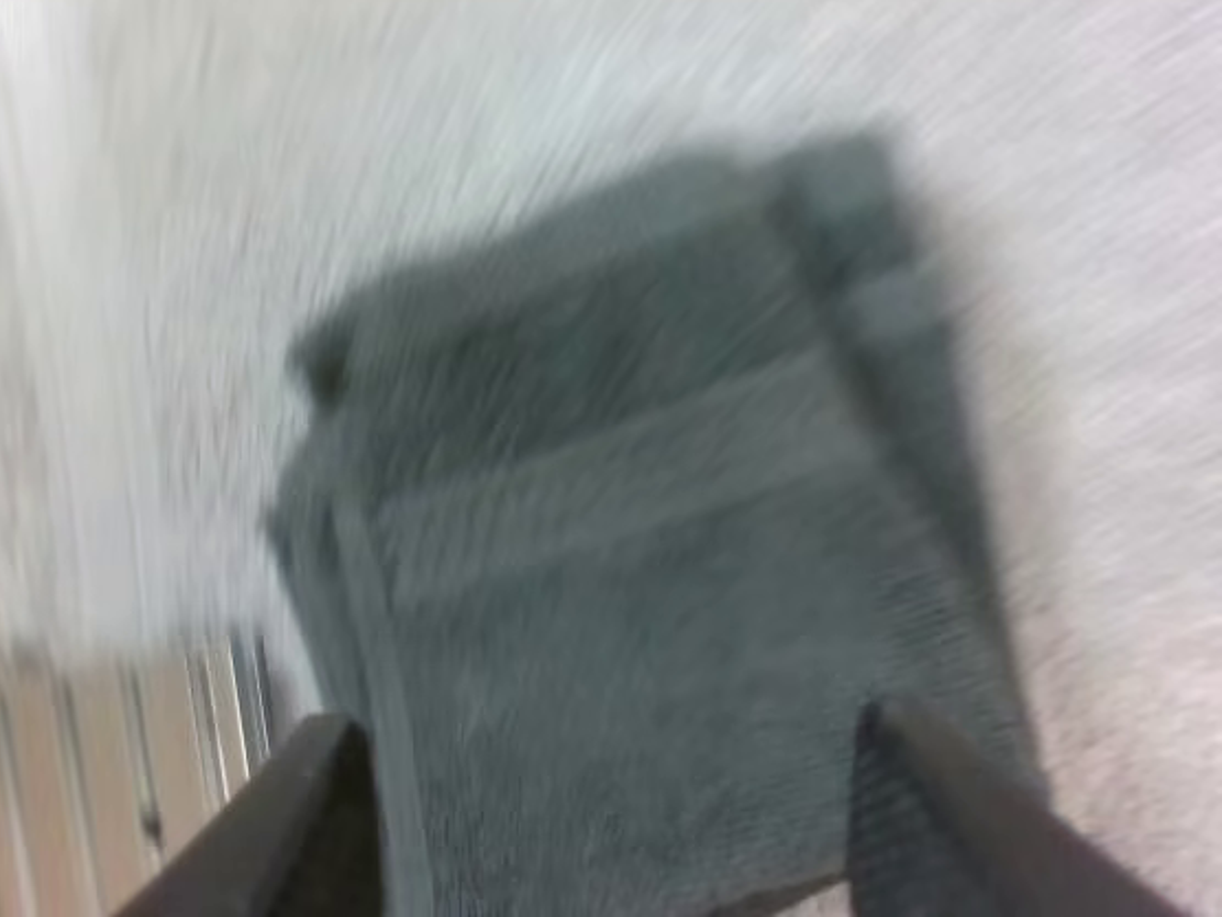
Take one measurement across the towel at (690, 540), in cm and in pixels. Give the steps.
Real size ~ 15.3 cm
Opposite edges: (316, 660), (967, 452)
Size in pixels = sqrt((967 - 316)**2 + (660 - 452)**2) = 683 px
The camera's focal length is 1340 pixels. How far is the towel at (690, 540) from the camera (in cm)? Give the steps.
Distance = focal length * real size / size in pixels = 1340 * 15.3 / 683 = 30.0 cm
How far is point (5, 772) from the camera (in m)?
0.344
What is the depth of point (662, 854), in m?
0.293
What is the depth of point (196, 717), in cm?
33.2
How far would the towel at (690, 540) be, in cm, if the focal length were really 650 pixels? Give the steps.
Distance = focal length * real size / size in pixels = 650 * 15.3 / 683 = 14.6 cm
